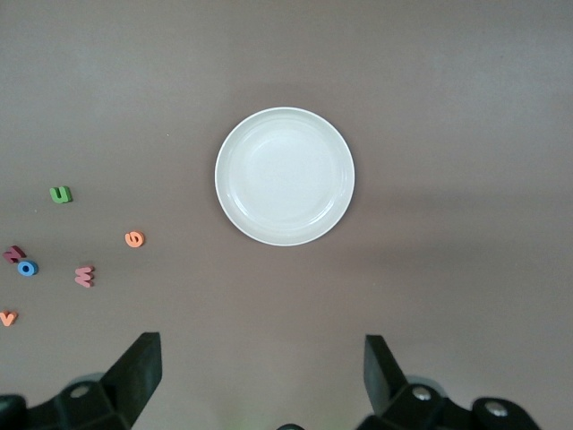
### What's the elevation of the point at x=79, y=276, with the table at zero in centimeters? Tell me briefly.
The point at x=79, y=276 is 0.0 centimetres above the table.

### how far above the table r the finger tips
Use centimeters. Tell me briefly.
The tool tip's height over the table is 37.1 centimetres.

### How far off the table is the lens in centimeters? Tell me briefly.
The lens's height over the table is 51.3 centimetres.

